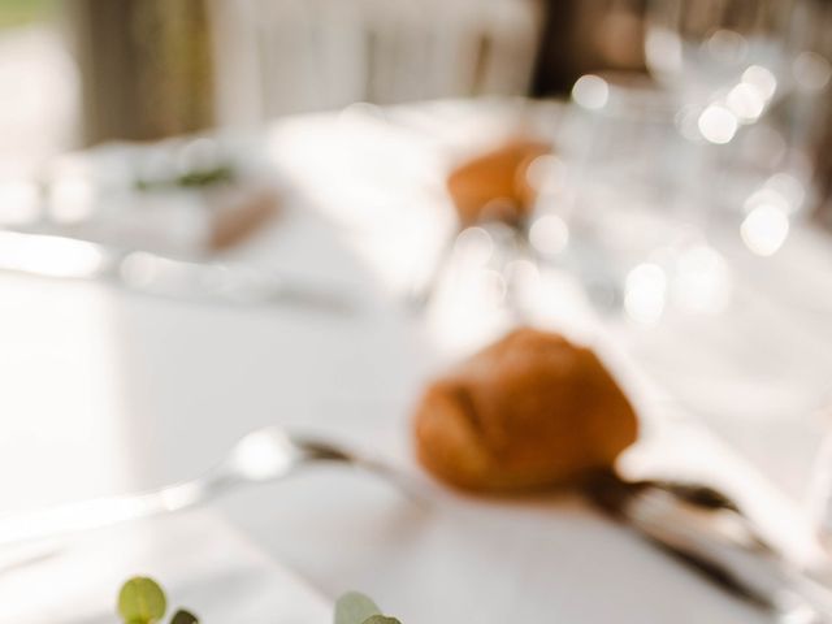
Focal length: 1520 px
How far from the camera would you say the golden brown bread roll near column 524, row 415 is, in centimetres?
Approximately 54.4 cm

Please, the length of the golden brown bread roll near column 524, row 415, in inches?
Approximately 3.1 in

